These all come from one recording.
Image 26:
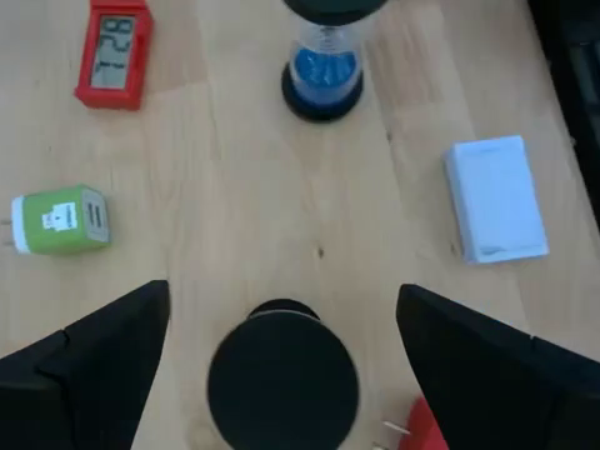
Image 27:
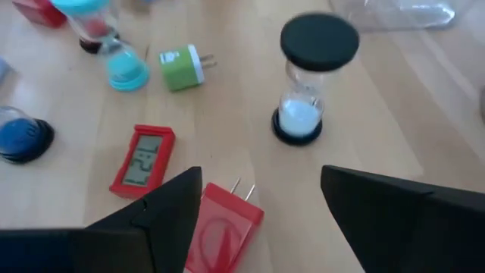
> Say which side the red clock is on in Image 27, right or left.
Left.
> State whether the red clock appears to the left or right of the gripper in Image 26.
Left.
